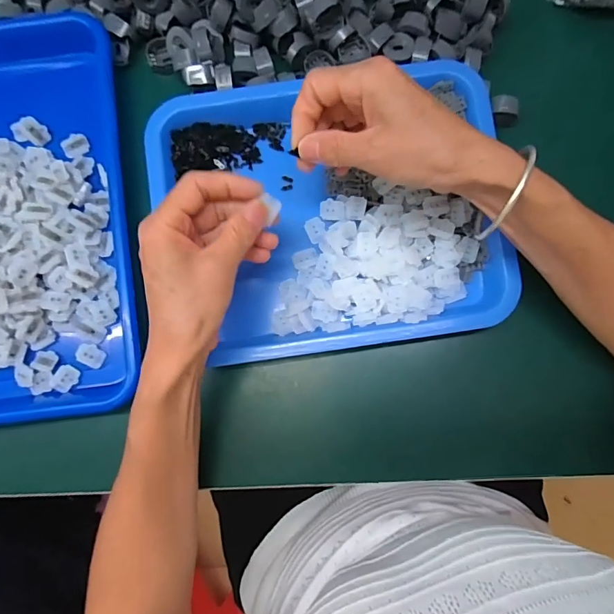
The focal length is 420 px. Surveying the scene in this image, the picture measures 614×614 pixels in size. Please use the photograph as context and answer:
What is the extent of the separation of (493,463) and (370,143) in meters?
0.424

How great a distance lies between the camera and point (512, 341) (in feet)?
1.591

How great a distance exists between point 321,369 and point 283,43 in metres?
0.418

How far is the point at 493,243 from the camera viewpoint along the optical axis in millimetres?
337

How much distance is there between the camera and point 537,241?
0.902ft

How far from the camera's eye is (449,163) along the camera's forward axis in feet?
0.801

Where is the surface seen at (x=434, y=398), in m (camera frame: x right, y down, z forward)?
(0.178, 0.128, 0.564)

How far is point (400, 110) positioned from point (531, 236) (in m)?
0.119

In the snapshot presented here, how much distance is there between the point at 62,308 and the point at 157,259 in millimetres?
149

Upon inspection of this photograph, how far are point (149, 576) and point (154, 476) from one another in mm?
72

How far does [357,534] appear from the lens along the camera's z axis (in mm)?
376

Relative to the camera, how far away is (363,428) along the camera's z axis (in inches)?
23.92

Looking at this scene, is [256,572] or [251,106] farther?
[256,572]

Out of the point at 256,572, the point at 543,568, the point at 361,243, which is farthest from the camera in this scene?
the point at 256,572

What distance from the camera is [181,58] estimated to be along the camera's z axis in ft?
1.233

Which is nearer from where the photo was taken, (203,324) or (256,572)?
(203,324)

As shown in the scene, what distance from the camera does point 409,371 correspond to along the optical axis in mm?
590

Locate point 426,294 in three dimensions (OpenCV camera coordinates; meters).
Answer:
(0.097, -0.009, 0.336)

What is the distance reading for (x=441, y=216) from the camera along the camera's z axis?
0.347 meters

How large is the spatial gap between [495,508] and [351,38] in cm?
44.8

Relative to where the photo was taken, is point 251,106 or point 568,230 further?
point 251,106

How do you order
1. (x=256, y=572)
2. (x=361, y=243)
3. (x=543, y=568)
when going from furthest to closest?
(x=256, y=572) > (x=361, y=243) > (x=543, y=568)

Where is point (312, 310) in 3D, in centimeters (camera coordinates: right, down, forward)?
(0.6, 0.4, 34.7)
